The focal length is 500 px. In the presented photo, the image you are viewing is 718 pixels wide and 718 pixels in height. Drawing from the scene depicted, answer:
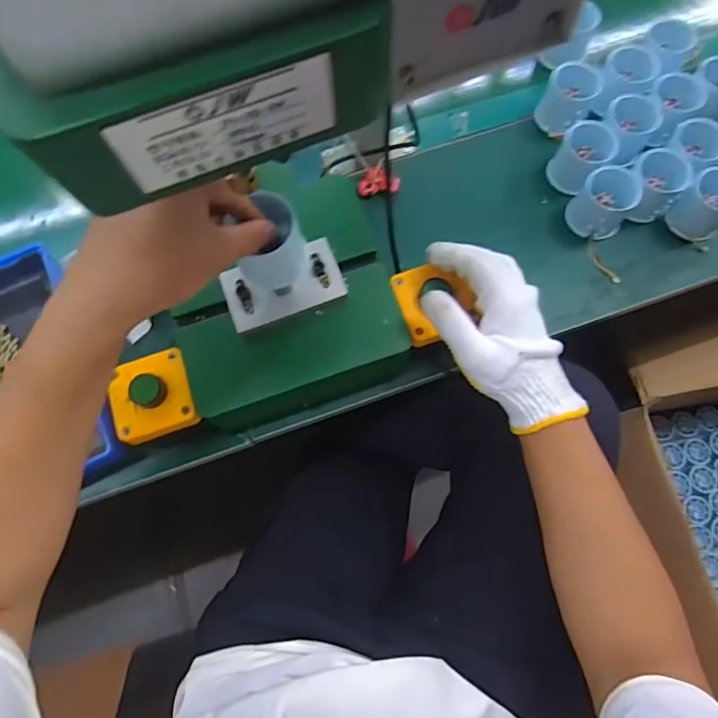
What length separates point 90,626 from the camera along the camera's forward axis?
3.681ft

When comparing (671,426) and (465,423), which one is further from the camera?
(671,426)

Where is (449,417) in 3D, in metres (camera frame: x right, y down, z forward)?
(0.098, 0.063, 0.546)

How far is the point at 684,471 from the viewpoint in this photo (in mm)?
1088

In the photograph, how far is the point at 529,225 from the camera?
1.771 ft

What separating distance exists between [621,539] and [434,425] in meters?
0.213

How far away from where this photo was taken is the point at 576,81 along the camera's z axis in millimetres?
540

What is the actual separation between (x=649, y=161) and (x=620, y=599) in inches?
16.18

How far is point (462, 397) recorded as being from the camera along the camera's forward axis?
0.533m

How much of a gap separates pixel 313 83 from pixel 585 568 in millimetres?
403

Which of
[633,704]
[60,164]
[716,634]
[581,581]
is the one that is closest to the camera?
[60,164]

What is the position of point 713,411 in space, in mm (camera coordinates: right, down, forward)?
(811, 120, 1151)

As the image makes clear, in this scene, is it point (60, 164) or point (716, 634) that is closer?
point (60, 164)

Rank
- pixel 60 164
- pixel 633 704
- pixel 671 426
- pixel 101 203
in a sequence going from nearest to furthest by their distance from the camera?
pixel 60 164 < pixel 101 203 < pixel 633 704 < pixel 671 426

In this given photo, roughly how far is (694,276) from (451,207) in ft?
0.846

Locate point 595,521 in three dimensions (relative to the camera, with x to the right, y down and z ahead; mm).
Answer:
(188, 130, 401)

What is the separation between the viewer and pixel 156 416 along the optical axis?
1.395 feet

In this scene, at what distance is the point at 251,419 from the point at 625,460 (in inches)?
23.37

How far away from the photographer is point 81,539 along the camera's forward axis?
44.71 inches

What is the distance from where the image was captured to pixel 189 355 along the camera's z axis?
44.1 centimetres

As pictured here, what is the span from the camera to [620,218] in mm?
518

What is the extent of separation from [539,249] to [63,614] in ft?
3.962

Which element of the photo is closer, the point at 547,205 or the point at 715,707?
the point at 715,707
